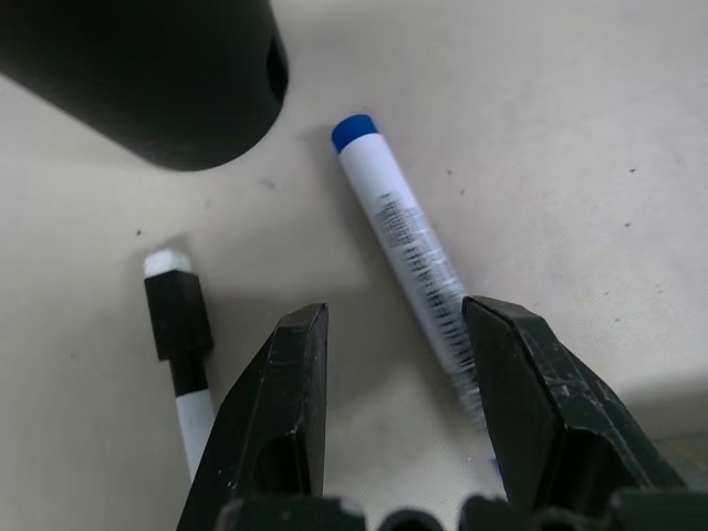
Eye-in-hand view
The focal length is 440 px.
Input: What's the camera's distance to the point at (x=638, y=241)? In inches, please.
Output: 5 inches.
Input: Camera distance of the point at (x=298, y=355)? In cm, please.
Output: 8 centimetres.
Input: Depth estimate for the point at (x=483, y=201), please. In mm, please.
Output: 142 millimetres.
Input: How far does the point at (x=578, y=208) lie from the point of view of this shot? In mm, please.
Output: 138 millimetres.
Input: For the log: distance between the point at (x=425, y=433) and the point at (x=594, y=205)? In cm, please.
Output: 9 centimetres.
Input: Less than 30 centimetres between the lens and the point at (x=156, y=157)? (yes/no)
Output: Yes.
